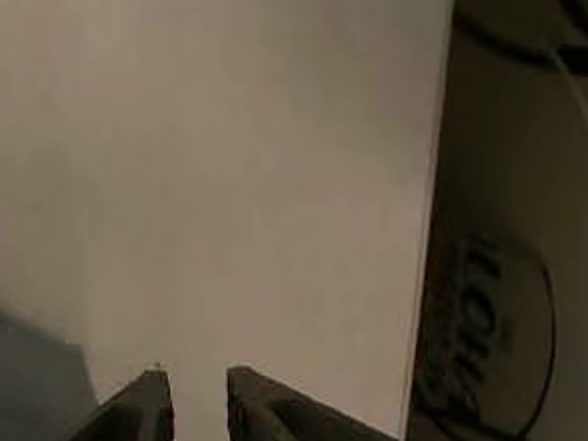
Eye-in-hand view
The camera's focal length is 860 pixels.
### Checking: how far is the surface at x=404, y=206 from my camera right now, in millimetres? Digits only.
257

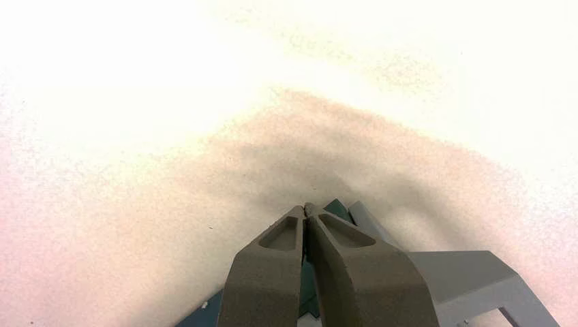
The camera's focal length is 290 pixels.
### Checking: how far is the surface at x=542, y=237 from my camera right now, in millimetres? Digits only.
220

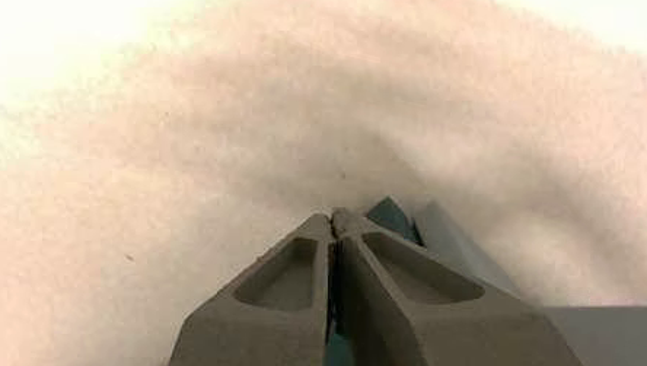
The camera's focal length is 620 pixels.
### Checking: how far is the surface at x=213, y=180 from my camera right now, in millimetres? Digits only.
217

